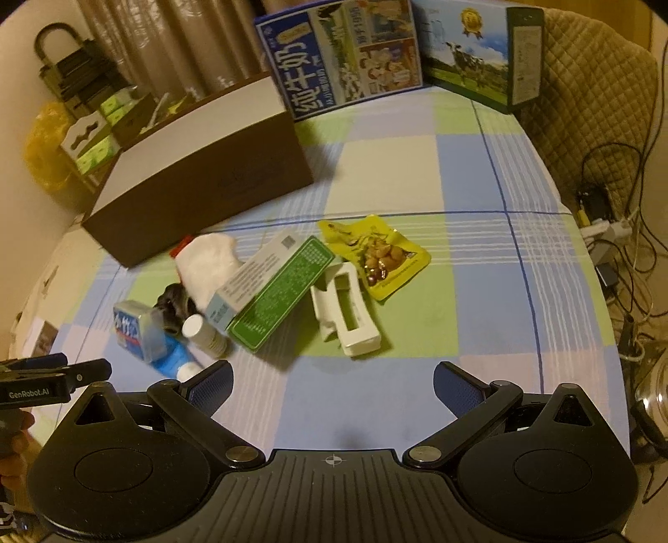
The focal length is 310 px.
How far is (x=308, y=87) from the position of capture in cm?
49.2

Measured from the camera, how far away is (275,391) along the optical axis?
0.882 ft

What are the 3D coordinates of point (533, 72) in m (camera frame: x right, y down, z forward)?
(0.353, -0.383, 0.366)

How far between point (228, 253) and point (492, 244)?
0.908ft

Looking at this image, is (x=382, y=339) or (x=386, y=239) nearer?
(x=382, y=339)

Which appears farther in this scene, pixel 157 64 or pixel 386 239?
pixel 157 64

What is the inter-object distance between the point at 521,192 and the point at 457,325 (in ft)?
0.680

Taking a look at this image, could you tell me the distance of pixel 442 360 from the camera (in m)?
0.249

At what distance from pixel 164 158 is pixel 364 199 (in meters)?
0.443

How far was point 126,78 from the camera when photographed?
1.363 meters

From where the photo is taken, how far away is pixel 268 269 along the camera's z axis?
0.277 m

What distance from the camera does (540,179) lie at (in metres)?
0.330

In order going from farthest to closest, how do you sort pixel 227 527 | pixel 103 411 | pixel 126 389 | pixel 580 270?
pixel 126 389 > pixel 580 270 > pixel 103 411 > pixel 227 527

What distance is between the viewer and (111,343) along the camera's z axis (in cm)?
35.6

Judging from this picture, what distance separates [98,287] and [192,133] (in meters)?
0.342

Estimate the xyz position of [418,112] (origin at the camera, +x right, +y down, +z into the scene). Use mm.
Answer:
(148, -310, 473)

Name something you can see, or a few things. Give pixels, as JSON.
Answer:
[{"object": "power strip", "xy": [606, 228]}, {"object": "quilted chair", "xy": [585, 96]}]

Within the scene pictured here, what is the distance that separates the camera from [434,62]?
0.475 m
